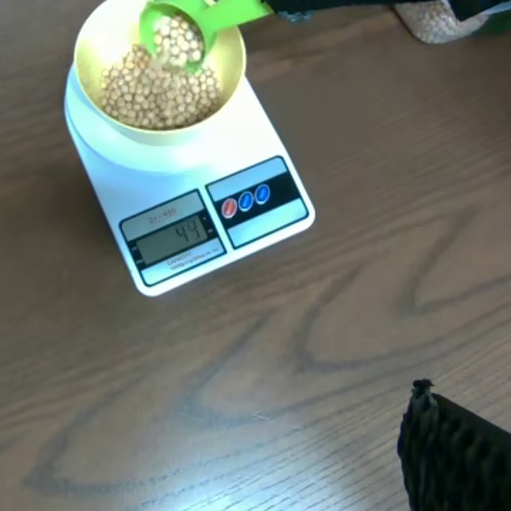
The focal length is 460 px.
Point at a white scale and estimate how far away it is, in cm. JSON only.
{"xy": [205, 200], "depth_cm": 35.7}
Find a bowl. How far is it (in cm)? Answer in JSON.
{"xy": [110, 34], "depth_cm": 34.0}
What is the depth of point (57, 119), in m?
0.40
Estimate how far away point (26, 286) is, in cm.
35.9
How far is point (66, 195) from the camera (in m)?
0.38
